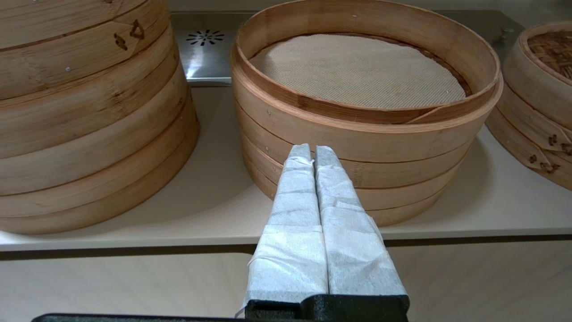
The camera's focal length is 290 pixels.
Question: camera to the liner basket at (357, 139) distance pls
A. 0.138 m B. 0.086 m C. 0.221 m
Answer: C

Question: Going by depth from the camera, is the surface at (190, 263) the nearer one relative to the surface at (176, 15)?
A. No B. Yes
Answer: B

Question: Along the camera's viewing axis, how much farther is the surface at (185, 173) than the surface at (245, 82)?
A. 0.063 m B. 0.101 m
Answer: B

